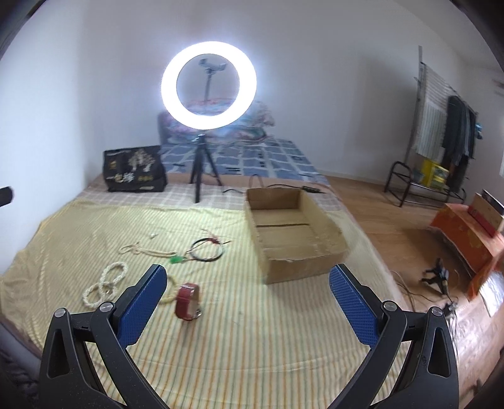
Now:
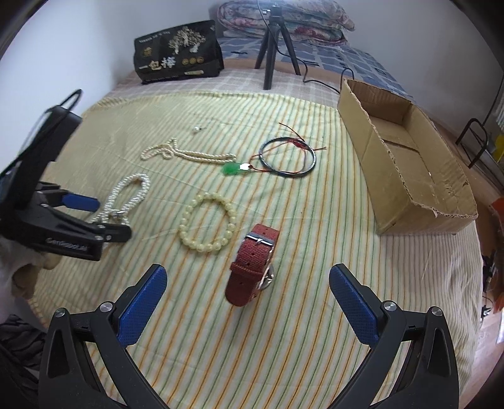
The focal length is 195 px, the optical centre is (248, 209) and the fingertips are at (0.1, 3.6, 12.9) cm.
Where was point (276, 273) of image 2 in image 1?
[203, 309]
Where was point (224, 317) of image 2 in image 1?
[177, 332]
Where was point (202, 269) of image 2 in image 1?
[163, 310]
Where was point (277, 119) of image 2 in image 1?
[201, 226]
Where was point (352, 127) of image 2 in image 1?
[249, 224]
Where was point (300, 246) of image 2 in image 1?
[214, 295]
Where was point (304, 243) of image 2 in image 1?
[217, 293]
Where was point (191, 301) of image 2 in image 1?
[159, 327]
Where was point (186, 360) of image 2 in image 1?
[158, 359]
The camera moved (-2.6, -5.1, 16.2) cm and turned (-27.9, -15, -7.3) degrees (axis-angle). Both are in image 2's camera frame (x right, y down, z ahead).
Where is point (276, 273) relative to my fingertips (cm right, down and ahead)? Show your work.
Match in image 1: (203, 309)
Lens distortion: too large to triangulate
Depth ≈ 16.0 cm
Right of the camera ≈ 2.4 cm
Down from the camera ≈ 5.5 cm
Offset = (right, down, depth) - fingertips = (2.4, 5.5, 16.0) - (0.1, 3.6, 12.9) = (2.3, 1.9, 3.1) cm
Between the fingers? no
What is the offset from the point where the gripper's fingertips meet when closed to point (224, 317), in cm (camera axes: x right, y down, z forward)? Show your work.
Match in image 1: (177, 332)
Lens distortion: too large to triangulate
Depth ≈ 14.1 cm
Right of the camera ≈ -1.9 cm
Down from the camera ≈ 9.0 cm
Offset = (right, down, depth) - fingertips = (-1.9, 9.0, 14.1) - (0.1, 3.6, 12.9) = (-2.0, 5.4, 1.2) cm
Between the fingers? no
